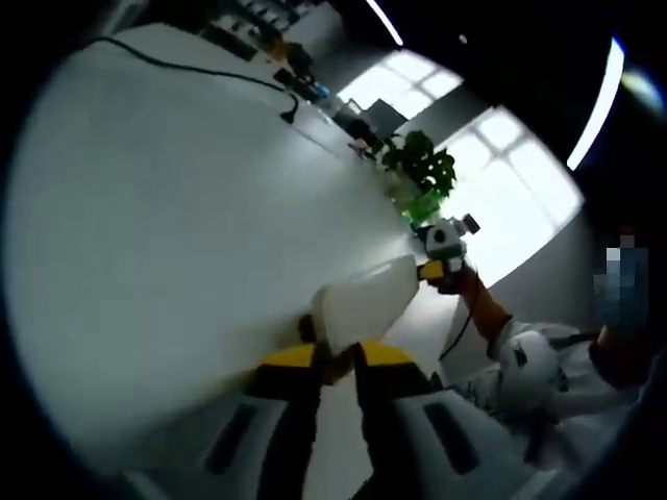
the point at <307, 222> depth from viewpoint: 10.2 inches.
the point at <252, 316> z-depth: 5.2 inches.
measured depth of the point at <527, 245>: 69.8 inches.
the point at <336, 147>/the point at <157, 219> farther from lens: The point at <336, 147>.
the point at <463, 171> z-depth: 89.1 inches.
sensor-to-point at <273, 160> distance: 11.0 inches.
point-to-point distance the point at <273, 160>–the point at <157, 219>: 8.1 inches.
